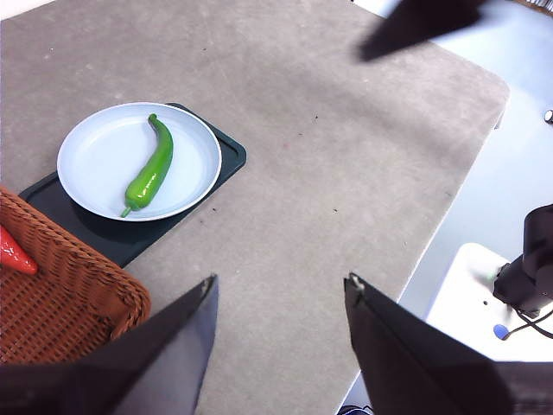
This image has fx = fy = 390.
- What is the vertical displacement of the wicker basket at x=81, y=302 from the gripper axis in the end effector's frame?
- Down by 16.9 centimetres.
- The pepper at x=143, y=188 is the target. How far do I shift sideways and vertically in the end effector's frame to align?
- Left by 17.4 centimetres / down by 7.6 centimetres.
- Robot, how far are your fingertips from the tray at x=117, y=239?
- About 38.3 centimetres.
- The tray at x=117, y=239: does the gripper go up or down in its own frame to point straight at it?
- Down.
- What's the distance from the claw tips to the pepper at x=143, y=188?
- About 39.9 centimetres.
